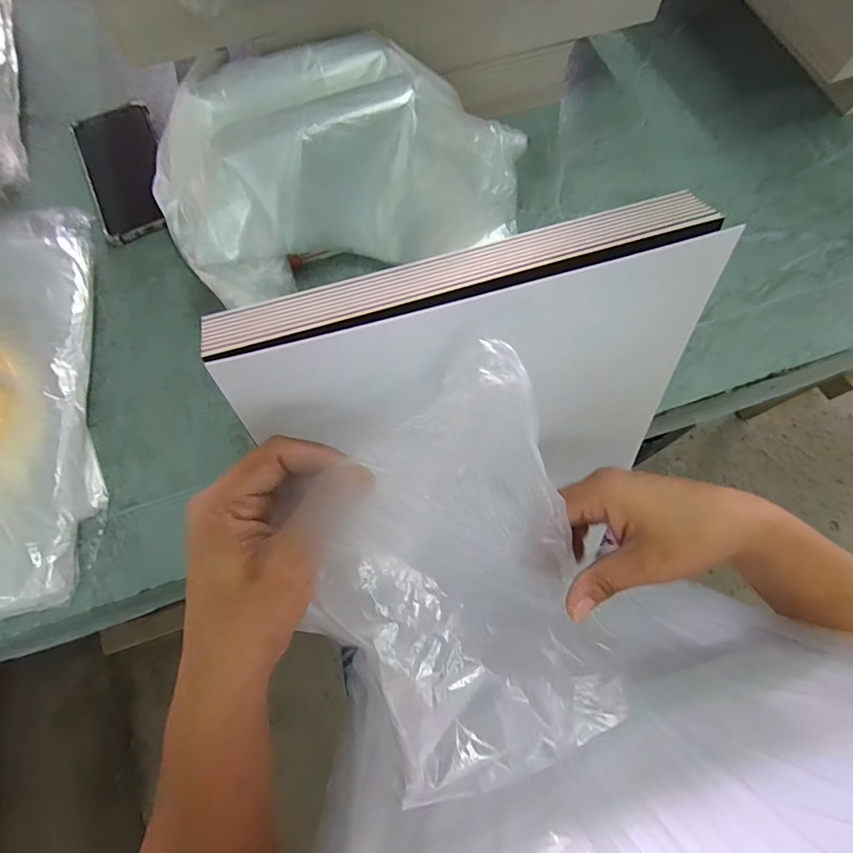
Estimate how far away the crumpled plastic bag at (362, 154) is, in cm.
38.8
